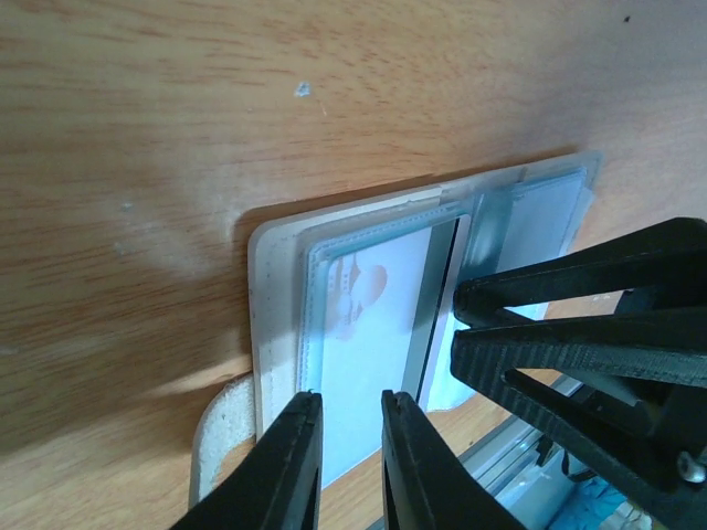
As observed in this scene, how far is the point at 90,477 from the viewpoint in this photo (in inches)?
3.57

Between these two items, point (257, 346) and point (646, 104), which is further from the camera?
point (646, 104)

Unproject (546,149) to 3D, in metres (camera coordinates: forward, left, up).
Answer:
(0.156, -0.071, 0.041)

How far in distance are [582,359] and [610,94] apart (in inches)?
4.70

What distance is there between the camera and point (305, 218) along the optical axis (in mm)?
95

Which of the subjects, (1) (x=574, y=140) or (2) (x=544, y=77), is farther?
(1) (x=574, y=140)

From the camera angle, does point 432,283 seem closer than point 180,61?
No

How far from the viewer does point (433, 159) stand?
11.7 centimetres

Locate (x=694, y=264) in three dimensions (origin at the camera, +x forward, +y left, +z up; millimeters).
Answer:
(125, -101, -1)

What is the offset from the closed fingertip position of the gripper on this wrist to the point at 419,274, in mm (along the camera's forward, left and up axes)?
(29, -19, 30)

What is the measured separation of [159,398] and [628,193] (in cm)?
25.7

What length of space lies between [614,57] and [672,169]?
0.542 feet

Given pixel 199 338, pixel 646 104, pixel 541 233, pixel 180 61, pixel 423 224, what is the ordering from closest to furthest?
pixel 180 61 < pixel 199 338 < pixel 423 224 < pixel 541 233 < pixel 646 104

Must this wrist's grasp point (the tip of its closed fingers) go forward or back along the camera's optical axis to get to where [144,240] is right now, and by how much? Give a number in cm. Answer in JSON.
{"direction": "back", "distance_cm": 2.0}

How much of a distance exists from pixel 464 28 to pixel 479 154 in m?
0.038

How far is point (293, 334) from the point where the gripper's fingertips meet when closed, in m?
0.023

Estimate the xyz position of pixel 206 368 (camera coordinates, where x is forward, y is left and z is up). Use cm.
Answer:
(9.8, 3.3, -2.4)

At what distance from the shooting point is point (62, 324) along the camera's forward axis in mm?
73

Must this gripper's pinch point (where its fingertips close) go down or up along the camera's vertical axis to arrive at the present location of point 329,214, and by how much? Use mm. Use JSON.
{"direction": "up", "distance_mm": 45}

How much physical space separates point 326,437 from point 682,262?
0.117m

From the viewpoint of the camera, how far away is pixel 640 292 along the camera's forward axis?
0.451 ft

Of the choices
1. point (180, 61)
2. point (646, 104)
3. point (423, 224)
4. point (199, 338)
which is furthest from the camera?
point (646, 104)

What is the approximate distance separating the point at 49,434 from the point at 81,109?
6.0 centimetres

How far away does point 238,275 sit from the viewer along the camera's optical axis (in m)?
0.092

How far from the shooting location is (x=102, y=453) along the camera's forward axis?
9.0 centimetres

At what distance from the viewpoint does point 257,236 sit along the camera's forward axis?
88 mm

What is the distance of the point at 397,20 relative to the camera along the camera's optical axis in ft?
0.293
